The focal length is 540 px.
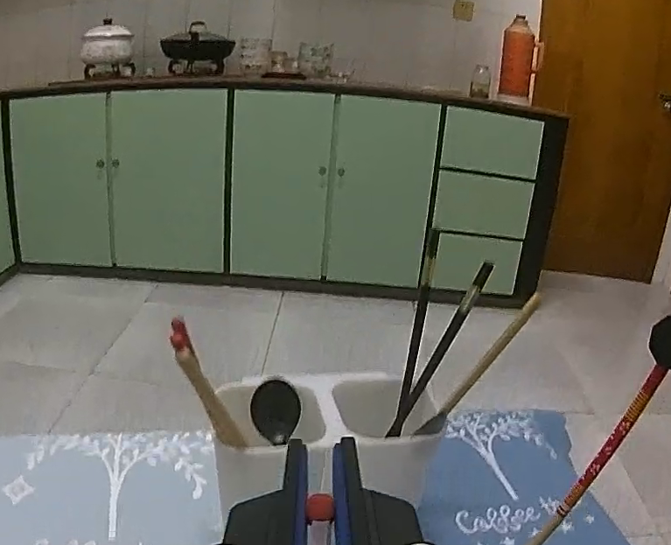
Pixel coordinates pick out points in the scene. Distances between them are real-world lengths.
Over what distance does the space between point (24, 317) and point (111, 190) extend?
0.58 meters

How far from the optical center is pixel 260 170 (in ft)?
6.17

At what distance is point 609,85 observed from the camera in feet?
7.29

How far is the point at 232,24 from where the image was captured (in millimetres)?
2169

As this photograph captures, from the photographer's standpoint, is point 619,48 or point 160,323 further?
point 619,48

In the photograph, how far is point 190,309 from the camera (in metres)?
1.85

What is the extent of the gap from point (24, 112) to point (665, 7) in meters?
2.92

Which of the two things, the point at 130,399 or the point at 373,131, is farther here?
the point at 373,131

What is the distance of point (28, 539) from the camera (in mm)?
330

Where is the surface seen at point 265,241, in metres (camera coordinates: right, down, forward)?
(-0.259, -0.115, 1.984)

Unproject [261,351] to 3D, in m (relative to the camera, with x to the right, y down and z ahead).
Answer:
(-0.229, 0.242, 1.635)

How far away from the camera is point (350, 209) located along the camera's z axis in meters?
1.93

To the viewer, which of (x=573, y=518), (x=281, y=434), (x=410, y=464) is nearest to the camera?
(x=410, y=464)

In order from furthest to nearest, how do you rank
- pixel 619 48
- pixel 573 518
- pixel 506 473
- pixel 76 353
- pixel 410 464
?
pixel 619 48 > pixel 76 353 > pixel 506 473 > pixel 573 518 > pixel 410 464

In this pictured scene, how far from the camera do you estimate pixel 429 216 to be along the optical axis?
1930 millimetres

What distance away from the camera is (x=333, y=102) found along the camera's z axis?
1784mm

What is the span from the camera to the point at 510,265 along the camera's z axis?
199.2cm

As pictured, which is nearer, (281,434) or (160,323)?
(281,434)

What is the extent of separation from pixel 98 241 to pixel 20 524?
5.967ft

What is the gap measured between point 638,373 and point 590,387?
29.2 centimetres

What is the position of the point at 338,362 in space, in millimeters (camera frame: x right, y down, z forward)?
(11, 272, 1611)

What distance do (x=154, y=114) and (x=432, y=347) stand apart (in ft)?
4.17

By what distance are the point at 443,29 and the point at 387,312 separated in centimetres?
127.6
